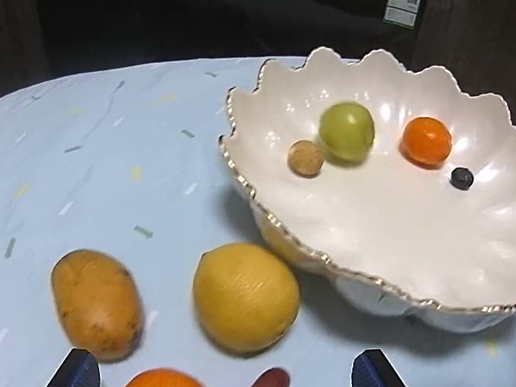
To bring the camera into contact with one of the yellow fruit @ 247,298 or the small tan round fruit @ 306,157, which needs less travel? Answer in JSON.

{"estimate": "the yellow fruit"}

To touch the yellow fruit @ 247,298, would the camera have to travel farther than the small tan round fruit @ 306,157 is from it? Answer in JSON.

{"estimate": "no"}

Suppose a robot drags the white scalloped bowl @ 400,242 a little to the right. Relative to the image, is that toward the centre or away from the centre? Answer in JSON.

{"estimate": "away from the centre"}

